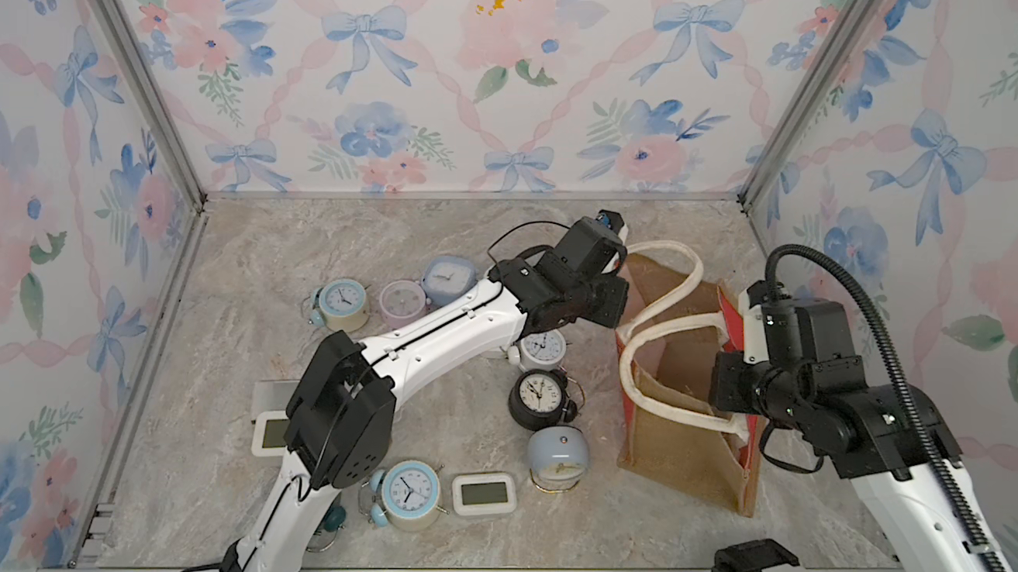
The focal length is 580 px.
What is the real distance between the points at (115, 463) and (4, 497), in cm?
18.8
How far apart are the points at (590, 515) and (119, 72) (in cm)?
104.3
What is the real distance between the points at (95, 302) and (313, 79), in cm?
52.7
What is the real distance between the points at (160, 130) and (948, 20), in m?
1.264
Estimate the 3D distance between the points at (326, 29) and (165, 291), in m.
0.590
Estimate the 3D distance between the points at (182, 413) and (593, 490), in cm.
65.2
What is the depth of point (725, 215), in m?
1.210
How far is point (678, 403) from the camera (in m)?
0.697
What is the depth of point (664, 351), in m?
0.984
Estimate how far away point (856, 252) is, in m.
0.966
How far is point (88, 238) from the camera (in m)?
0.895
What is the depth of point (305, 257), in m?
1.136
